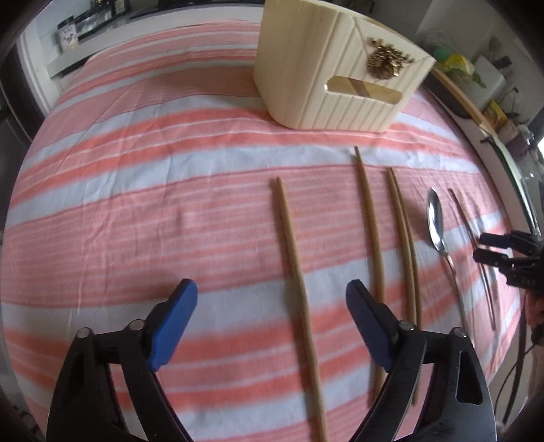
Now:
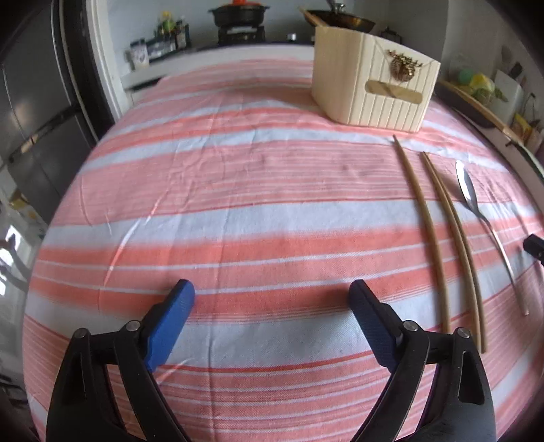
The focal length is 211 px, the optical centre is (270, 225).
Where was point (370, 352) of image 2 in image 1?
[302, 422]
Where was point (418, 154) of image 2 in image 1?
[384, 171]
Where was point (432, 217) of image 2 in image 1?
[387, 275]
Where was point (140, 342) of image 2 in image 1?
on the gripper
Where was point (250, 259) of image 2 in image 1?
[183, 361]
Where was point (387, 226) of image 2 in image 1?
[329, 305]
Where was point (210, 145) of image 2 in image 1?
[118, 190]
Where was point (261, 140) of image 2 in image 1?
[177, 177]
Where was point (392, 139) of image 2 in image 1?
[352, 152]
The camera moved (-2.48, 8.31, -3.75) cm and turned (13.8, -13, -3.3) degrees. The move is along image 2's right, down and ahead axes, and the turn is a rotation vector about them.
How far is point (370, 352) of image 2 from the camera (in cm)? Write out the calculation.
Match in image 1: (302, 422)
Lens distortion: too large to triangulate
Depth ≈ 9.0 cm
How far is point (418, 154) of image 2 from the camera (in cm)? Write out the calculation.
Match in image 1: (384, 171)
Lens distortion: too large to triangulate
Depth ≈ 20.0 cm
